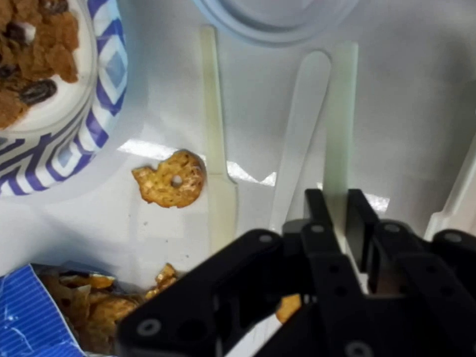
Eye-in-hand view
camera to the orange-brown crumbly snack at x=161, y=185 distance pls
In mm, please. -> 216 millimeters
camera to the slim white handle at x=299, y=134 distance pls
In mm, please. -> 210 millimeters
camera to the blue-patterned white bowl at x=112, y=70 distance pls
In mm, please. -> 164 millimeters
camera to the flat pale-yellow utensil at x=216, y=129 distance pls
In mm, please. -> 207 millimeters
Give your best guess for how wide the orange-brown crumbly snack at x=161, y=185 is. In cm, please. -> 3.0 centimeters
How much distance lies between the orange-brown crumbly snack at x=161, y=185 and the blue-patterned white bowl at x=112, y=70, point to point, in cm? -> 7.4 centimeters
